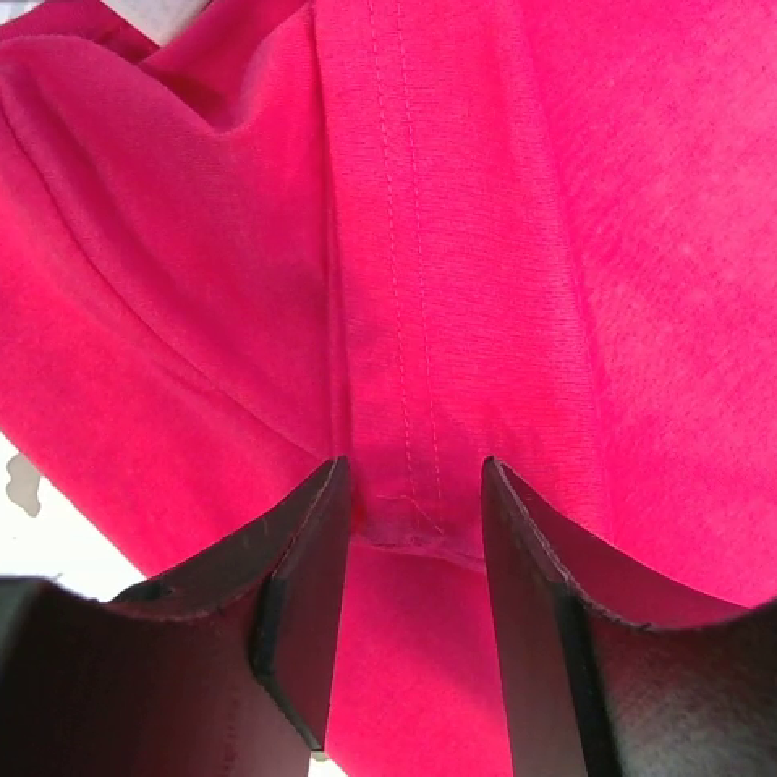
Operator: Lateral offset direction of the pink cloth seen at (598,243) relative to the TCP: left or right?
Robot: right
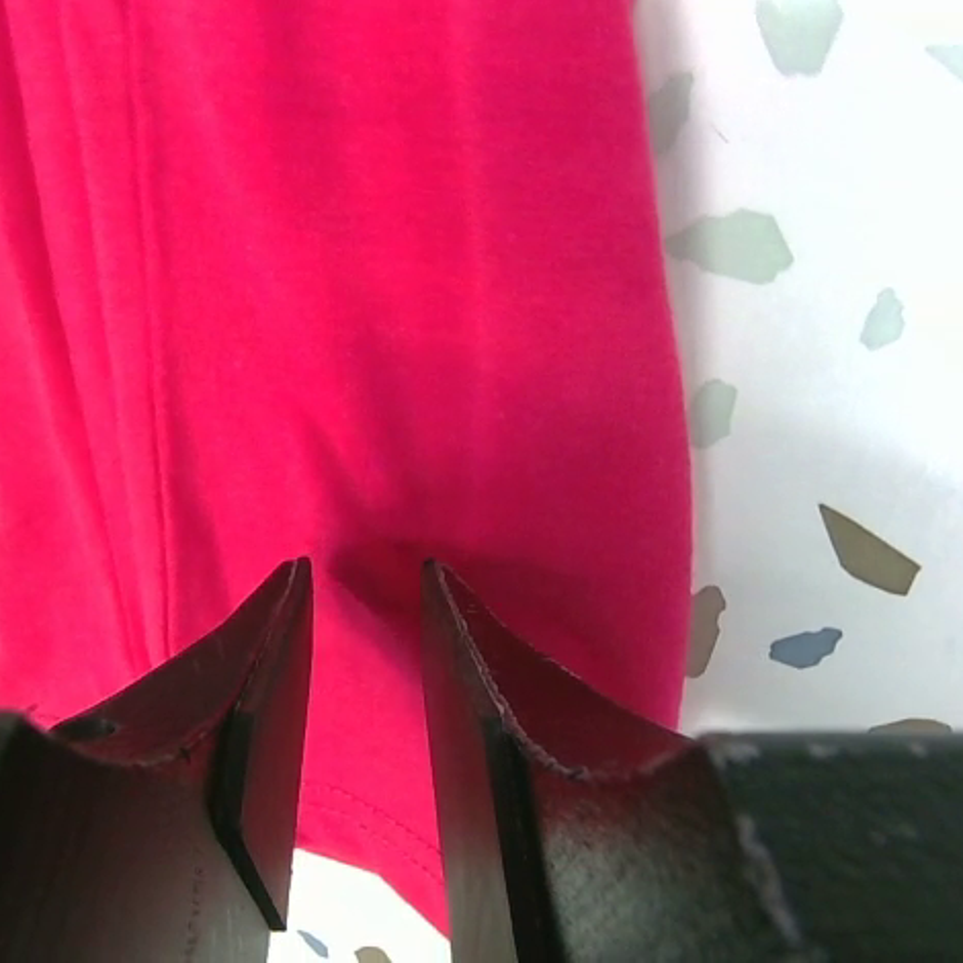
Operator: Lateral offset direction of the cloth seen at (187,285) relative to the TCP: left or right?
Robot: left
